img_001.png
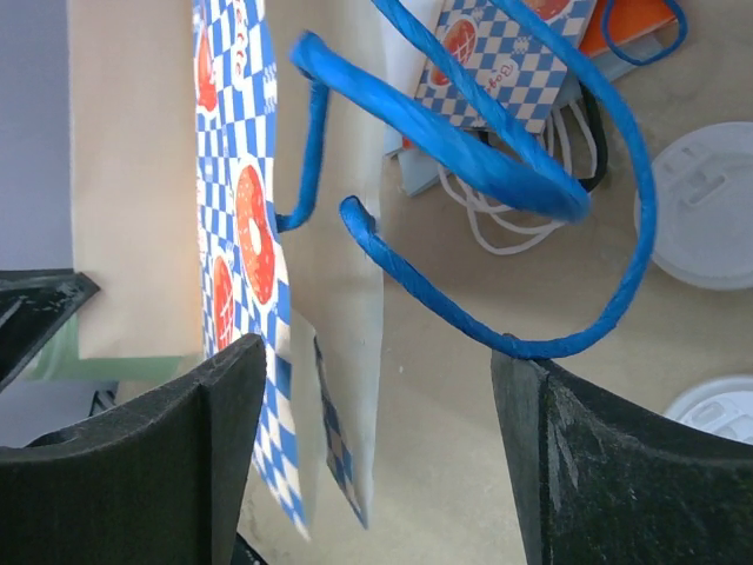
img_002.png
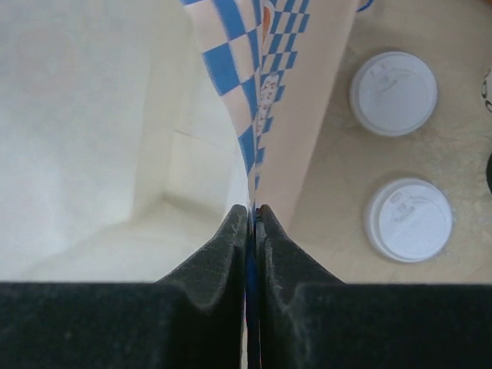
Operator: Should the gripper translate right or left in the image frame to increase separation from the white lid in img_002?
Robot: Left.
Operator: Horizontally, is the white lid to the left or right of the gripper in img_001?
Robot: Right.
